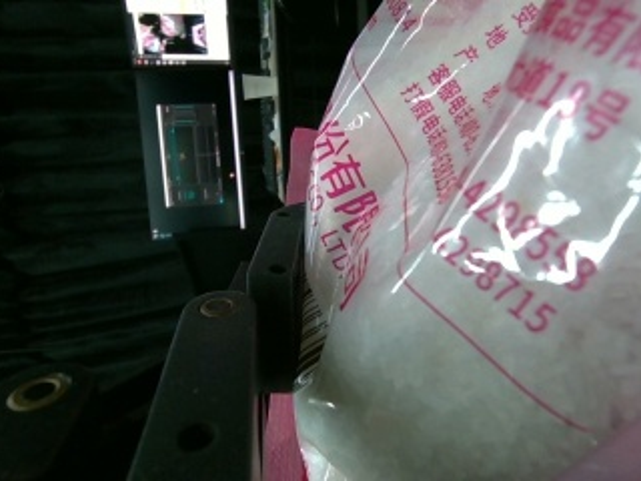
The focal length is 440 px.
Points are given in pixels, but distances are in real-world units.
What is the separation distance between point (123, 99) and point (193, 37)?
424 mm

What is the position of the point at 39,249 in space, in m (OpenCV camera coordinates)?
(-1.105, 0.036, 1.778)

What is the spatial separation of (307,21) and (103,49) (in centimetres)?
95.2

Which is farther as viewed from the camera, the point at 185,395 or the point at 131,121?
the point at 131,121

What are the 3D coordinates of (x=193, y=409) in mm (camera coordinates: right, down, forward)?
(-16, 22, 57)

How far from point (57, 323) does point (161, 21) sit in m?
1.257

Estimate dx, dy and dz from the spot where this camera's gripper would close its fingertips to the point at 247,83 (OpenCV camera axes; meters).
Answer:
(-0.221, -0.445, 1.128)

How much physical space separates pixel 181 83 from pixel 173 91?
0.037 metres

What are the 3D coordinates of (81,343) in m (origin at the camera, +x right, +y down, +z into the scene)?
(-0.989, 0.428, 1.861)

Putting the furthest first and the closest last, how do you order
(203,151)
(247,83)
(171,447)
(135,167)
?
(135,167)
(203,151)
(247,83)
(171,447)

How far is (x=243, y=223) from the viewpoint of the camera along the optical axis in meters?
1.555

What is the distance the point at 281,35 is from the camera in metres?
1.068

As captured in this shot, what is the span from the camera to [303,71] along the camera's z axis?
162.5 centimetres

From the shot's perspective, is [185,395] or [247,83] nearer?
[185,395]

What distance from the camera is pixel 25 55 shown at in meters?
1.628

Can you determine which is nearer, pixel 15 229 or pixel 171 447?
pixel 171 447

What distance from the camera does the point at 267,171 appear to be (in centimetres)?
147.0

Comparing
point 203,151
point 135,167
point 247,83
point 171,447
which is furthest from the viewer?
point 135,167

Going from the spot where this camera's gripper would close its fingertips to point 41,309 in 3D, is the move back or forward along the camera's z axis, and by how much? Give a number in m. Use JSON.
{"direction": "forward", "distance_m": 1.713}

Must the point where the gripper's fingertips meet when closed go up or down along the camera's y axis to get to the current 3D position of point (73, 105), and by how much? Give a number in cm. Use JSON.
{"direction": "up", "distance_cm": 50.7}

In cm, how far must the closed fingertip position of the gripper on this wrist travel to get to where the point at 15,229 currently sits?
203.6

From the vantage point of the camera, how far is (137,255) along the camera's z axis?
1812mm

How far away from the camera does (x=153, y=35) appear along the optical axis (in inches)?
56.52

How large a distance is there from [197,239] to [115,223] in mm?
434

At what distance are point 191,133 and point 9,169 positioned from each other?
0.781 metres

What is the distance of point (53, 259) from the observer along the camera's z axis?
179.0 centimetres

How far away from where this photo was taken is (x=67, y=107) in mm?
1675
